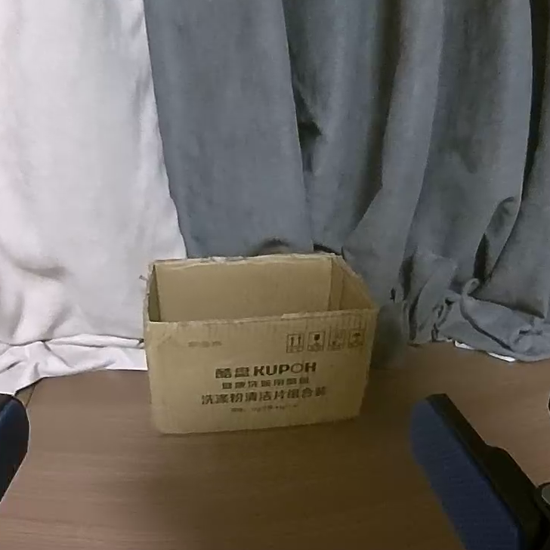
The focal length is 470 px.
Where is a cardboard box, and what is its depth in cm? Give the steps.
Pixel: (251, 343)
Edge pixels: (146, 348), (373, 335)
Span in pixels = √((373 - 146)² + (348 - 335)²) = 227 px
Real span ≈ 22.7 cm
Distance from the camera = focal length · real span / span in pixels = 470 · 22.7 / 227 = 47.0 cm
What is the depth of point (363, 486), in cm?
40.7
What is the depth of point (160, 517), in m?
0.383
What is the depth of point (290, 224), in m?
0.540
